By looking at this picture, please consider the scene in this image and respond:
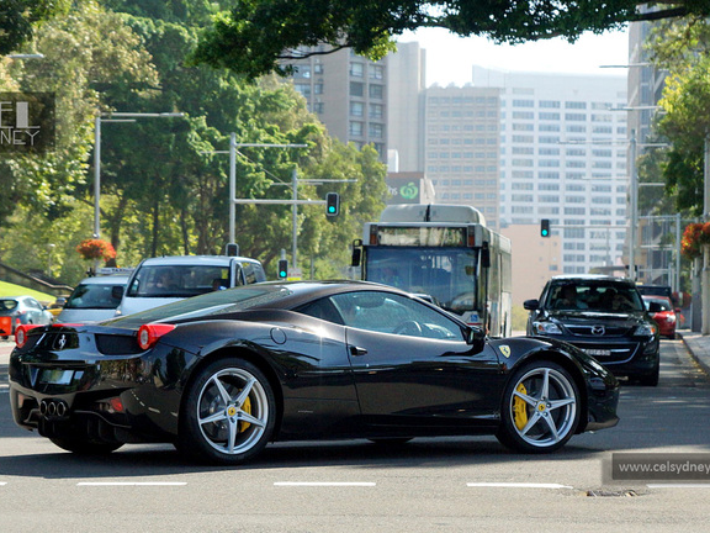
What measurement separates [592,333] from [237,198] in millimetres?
44309

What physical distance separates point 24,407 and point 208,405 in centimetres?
134

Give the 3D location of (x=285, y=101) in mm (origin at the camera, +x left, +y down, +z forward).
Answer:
(3239, -7653, 66102)

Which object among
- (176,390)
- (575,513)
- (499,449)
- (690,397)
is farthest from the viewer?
(690,397)

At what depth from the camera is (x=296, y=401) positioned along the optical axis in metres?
9.37

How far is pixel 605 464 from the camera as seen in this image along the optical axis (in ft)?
31.5

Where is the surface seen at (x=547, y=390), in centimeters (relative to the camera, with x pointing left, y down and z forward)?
(-140, 90, 1034)

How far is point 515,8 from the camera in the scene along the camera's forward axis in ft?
68.7

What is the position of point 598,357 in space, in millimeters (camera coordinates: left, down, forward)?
(-3480, 1295, 20356)

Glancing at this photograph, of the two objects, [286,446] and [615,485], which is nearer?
[615,485]

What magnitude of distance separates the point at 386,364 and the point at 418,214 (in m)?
14.8

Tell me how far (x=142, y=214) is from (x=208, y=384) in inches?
2510

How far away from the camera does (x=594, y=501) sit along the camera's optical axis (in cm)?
784

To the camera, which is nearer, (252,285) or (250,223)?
(252,285)

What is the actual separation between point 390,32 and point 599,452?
13.9m

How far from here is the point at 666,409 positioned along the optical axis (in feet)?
51.4

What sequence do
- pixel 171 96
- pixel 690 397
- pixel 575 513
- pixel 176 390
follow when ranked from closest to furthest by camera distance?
pixel 575 513 < pixel 176 390 < pixel 690 397 < pixel 171 96

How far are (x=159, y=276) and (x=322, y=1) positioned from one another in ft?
17.2

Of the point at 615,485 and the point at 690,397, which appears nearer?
the point at 615,485

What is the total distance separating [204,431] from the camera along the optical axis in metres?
9.12

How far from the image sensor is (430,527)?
6.86 meters

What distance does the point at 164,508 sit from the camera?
7403 millimetres

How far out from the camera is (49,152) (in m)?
43.1
